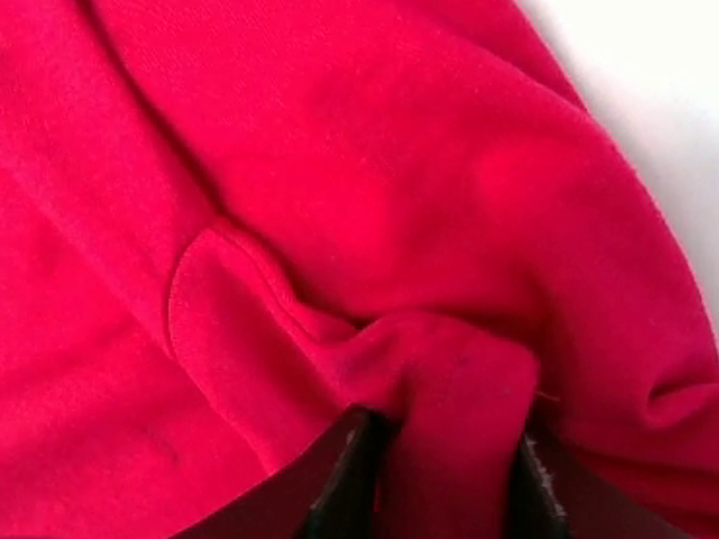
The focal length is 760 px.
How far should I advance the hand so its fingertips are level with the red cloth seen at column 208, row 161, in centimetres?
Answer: 3.1 centimetres
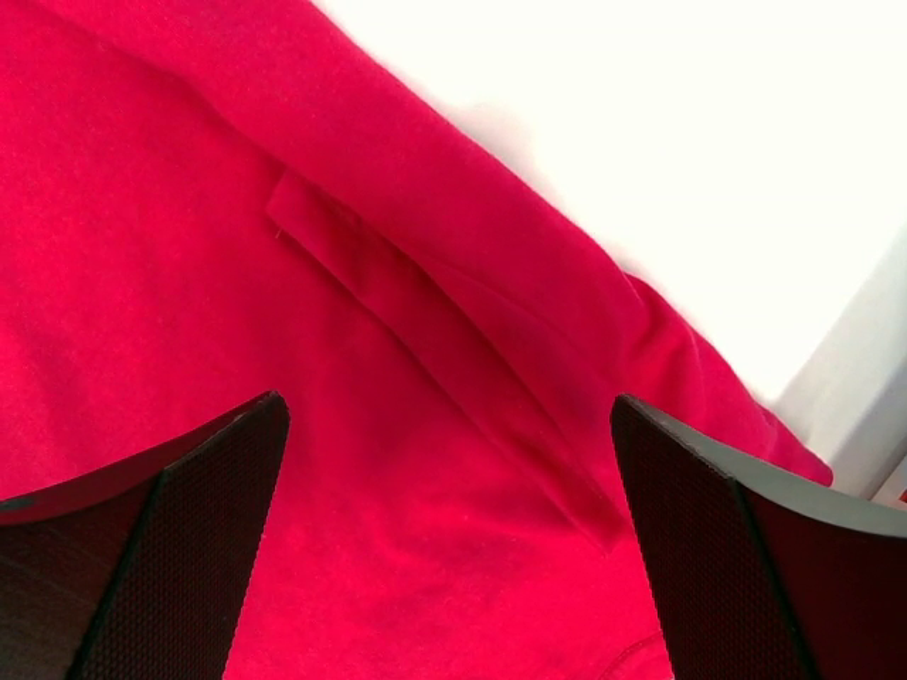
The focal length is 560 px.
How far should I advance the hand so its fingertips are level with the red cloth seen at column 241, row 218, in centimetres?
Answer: 4.6 centimetres
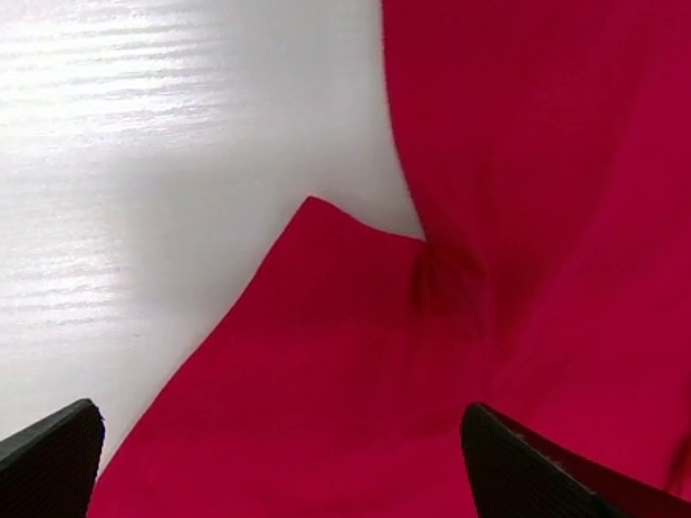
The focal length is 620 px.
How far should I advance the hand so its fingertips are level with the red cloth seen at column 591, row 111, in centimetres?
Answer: 8.3 centimetres
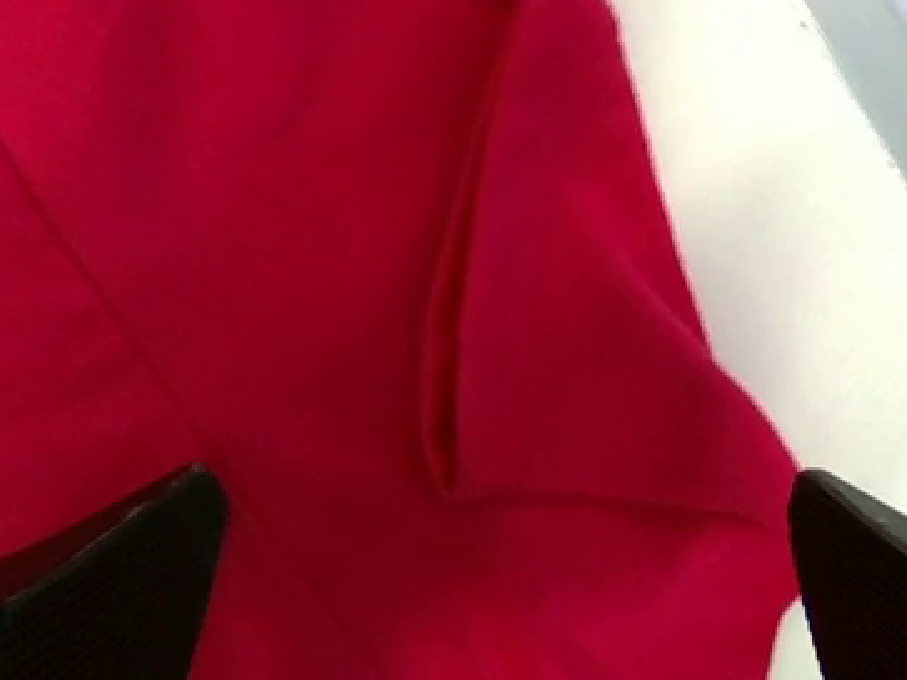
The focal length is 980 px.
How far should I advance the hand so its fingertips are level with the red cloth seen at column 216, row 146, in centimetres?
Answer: 3.9 centimetres
